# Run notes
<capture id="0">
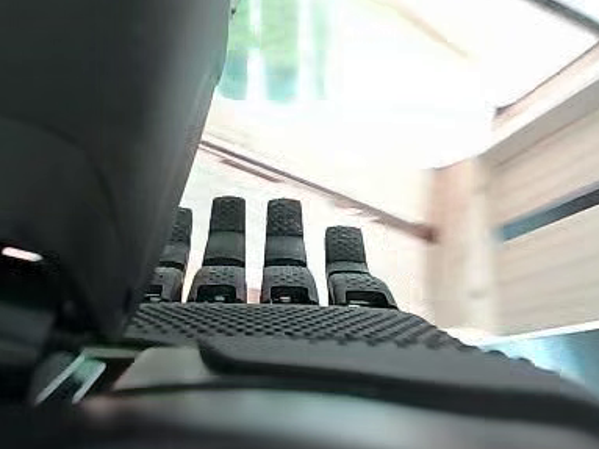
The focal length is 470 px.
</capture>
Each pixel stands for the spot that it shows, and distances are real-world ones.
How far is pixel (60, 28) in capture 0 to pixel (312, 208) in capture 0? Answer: Approximately 0.270 m.
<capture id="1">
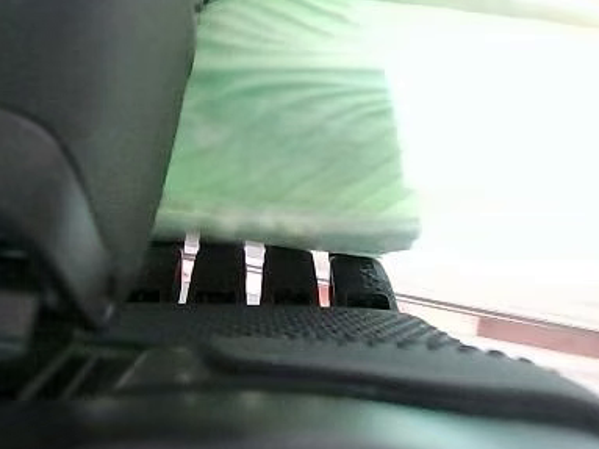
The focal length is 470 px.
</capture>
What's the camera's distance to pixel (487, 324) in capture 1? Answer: Pixel (487, 324) in capture 1 sits about 0.230 m away.
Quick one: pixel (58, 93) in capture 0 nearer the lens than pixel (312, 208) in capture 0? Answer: Yes
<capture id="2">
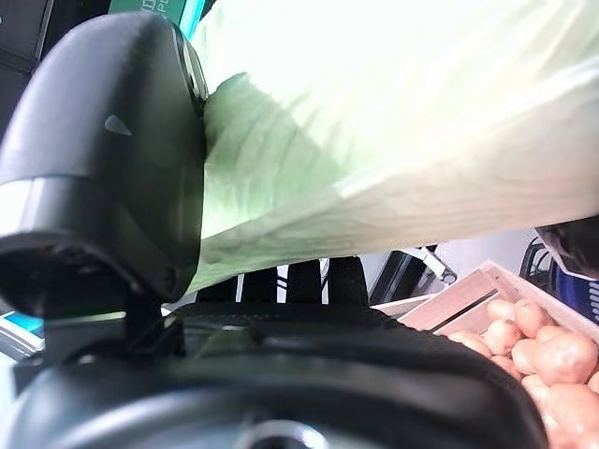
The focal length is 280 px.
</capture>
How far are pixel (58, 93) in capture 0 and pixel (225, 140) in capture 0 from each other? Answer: Looks like 0.252 m.
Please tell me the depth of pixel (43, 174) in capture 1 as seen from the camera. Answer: 0.049 m from the camera.
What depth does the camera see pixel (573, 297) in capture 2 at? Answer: About 0.569 m.
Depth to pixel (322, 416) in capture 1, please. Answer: The depth is 0.053 m.
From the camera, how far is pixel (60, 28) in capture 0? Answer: Approximately 0.054 m.
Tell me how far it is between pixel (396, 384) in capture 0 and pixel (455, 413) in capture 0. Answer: They're about 0.006 m apart.
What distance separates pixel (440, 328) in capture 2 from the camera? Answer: Its depth is about 0.669 m.
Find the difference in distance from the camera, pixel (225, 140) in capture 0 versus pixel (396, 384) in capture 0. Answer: I'd say 0.243 m.
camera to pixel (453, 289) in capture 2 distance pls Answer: About 0.651 m.
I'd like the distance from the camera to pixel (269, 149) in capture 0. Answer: Close to 0.311 m.
